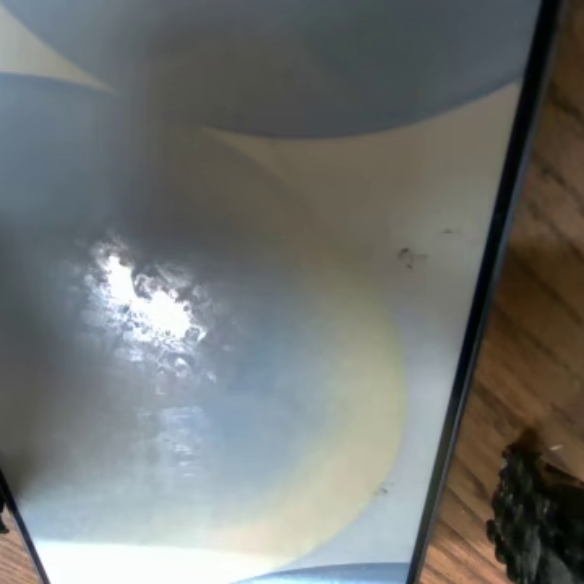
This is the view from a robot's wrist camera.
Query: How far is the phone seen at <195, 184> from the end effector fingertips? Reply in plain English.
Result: The phone seen at <195, 184> sits 2.2 in from the gripper's fingertips.
